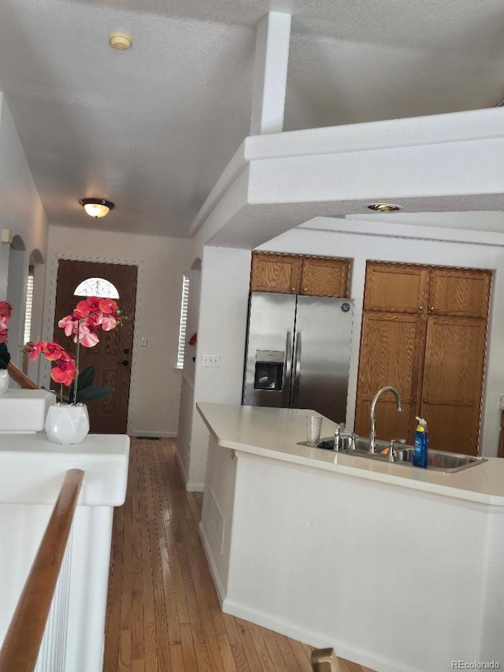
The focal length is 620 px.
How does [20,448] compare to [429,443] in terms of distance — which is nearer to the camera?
[20,448]

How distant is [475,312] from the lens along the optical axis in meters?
5.65

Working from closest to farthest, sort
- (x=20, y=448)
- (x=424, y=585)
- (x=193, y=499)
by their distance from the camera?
(x=20, y=448), (x=424, y=585), (x=193, y=499)

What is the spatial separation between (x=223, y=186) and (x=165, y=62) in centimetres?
88

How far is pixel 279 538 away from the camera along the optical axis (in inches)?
119

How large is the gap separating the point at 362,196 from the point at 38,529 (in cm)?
191

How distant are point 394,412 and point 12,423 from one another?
380 centimetres

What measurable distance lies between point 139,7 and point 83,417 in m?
1.82

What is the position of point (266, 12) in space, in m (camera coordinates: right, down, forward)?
(0.06, -1.40, 2.71)

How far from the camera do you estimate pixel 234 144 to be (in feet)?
14.1

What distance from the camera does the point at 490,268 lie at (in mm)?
5598

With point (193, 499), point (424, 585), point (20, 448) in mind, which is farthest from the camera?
point (193, 499)

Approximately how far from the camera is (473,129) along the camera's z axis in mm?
2551

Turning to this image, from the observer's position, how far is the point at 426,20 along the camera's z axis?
268cm

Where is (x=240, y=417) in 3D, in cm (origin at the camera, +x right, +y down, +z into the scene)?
(-7, 50, 385)

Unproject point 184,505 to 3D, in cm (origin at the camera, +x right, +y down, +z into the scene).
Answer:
(-53, 133, 493)

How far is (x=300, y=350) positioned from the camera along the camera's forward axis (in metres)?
5.15

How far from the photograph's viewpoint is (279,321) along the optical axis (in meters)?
5.15

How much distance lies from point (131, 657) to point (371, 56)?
9.69 feet

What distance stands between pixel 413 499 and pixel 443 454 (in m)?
0.66

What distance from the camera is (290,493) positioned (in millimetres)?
2994
